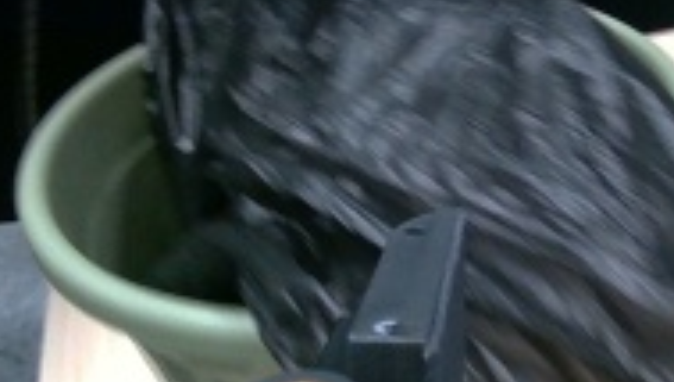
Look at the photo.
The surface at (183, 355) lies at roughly 20 cm from the camera.
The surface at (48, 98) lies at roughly 130 cm from the camera.
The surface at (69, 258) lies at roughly 22 cm from the camera.
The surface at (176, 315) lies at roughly 20 cm from the camera.
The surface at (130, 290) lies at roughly 20 cm from the camera.
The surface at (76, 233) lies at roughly 27 cm from the camera.
